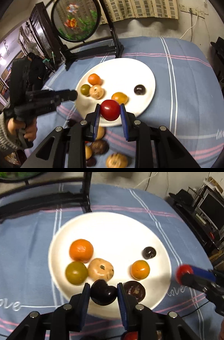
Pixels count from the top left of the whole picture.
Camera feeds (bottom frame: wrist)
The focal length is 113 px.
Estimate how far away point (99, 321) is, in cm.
16.9
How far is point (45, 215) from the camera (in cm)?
29.1
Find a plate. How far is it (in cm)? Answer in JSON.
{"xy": [139, 228], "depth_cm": 28.2}
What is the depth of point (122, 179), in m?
0.84
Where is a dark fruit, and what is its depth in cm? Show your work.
Pixel: (102, 294)
Edge pixels: (91, 286), (114, 300)
Size in pixels = √((114 - 91)² + (300 - 286)²) = 27 px
Physical size ≈ 3.0 cm
Distance = focal length · physical size / size in pixels = 113 · 3.0 / 27 = 12.6 cm
